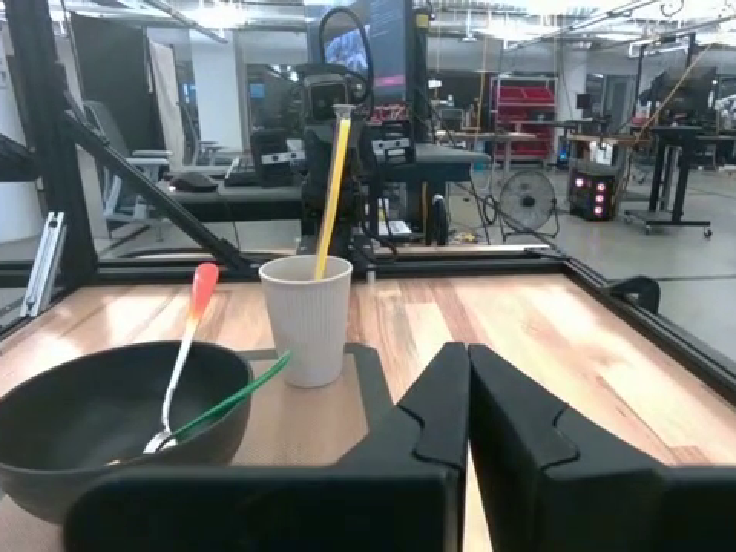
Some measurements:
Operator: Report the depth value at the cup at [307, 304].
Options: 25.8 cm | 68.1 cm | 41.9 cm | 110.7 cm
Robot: 41.9 cm
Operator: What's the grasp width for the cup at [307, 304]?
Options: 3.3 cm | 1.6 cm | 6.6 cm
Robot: 6.6 cm
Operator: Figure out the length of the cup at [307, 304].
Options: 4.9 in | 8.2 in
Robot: 4.9 in
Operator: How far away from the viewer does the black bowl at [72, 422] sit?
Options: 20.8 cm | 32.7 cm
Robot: 32.7 cm
